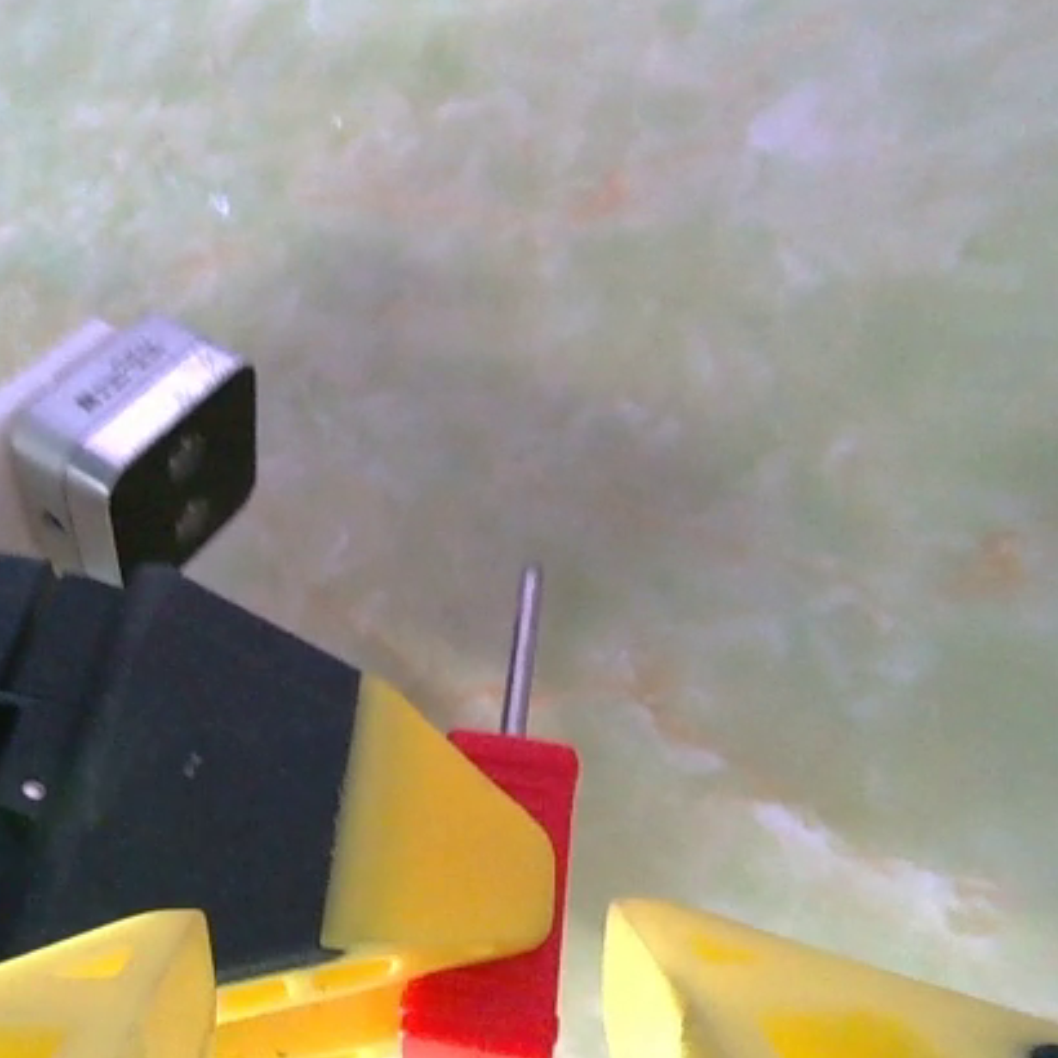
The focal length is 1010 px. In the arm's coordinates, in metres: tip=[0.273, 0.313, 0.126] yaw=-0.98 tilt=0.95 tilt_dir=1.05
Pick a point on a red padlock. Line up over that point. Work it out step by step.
Red padlock: at (491, 1018)
Spot straight below the gripper: (740, 951)
Error right in the picture ≈ -0.014 m
Error up in the picture ≈ -0.008 m
Picture right, in the arm's axes = (cos(yaw), sin(yaw)) = (cos(-0.98), sin(-0.98)) = (0.557, -0.830)
Picture up, in the arm's axes = (-sin(yaw), cos(yaw)) = (0.830, 0.557)
Move = error right × picture right + error up × picture up = -0.014 × (0.557, -0.830) + (-0.008) × (0.830, 0.557) = (-0.014, 0.007) m
New position = tip + move = (0.273, 0.313) + (-0.014, 0.007) = (0.259, 0.320) m
Length of the move = √((-0.014)² + 0.007²) = 0.016 m
Already lined up (within 0.02 m)? 0.016 < 0.02, so yes
